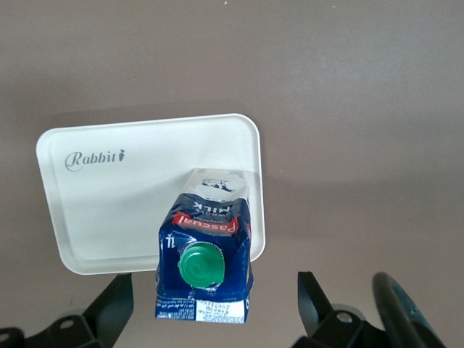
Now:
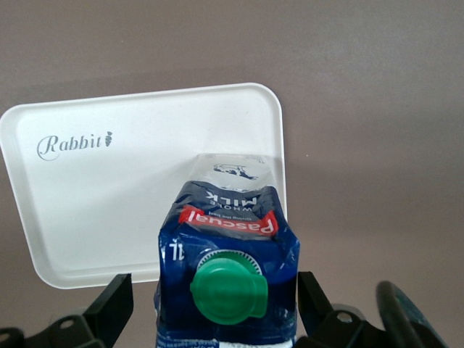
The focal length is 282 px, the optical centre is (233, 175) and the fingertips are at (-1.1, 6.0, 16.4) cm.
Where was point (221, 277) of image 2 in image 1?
[197, 258]
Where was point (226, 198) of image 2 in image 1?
[208, 206]
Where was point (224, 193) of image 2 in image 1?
[207, 202]
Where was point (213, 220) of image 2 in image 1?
[196, 222]
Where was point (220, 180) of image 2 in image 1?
[206, 193]
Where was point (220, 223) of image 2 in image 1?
[200, 225]
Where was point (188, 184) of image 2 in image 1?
[181, 196]
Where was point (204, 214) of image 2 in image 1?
[190, 218]
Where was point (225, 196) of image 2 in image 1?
[208, 205]
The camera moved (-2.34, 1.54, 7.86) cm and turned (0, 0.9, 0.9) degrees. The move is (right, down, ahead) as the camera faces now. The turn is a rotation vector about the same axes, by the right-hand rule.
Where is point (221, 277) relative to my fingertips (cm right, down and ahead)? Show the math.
In image 1: (197, 258)
Lens distortion: small
With the camera's turn undone = (197, 258) rotated by (0, -0.9, -0.9) degrees = (194, 259)
Shift in x = 194 - 221 = -27 px
Pixels from centre = 194 - 233 = -39 px
Depth = (focal length · move right - pixels from centre · move ahead) / shift = (282 · (-2.34) - (-39) · 7.86) / (-27) = (-659.88 - (-306.54)) / (-27) = -353.34 / (-27) = 13.1 cm
Right of the camera = (x - centre x) · depth / focal length = (221 - 233) · 13.1 / 282 = -0.6 cm
Down from the camera = (y - centre y) · depth / focal length = (277 - 175) · 13.1 / 282 = 4.7 cm
From the fingertips = (right, down, depth) - fingertips = (-0.6, 4.7, 13.1) - (-1.1, 6.0, 16.4) = (0.5, -1.3, -3.3) cm
Between the fingers? maybe
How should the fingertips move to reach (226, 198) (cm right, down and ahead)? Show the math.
In image 1: (208, 206)
Lens distortion: small
With the camera's turn undone = (208, 206) rotated by (0, -0.9, -0.9) degrees = (204, 206)
Shift in x = 204 - 226 = -22 px
Pixels from centre = 204 - 233 = -29 px
Depth = (focal length · move right - pixels from centre · move ahead) / shift = (282 · (-2.34) - (-29) · 7.86) / (-22) = (-659.88 - (-227.94)) / (-22) = -431.94 / (-22) = 19.6 cm
Right of the camera = (x - centre x) · depth / focal length = (226 - 233) · 19.6 / 282 = -0.5 cm
Down from the camera = (y - centre y) · depth / focal length = (198 - 175) · 19.6 / 282 = 1.6 cm
From the fingertips = (right, down, depth) - fingertips = (-0.5, 1.6, 19.6) - (-1.1, 6.0, 16.4) = (0.6, -4.4, 3.2) cm
Between the fingers? no
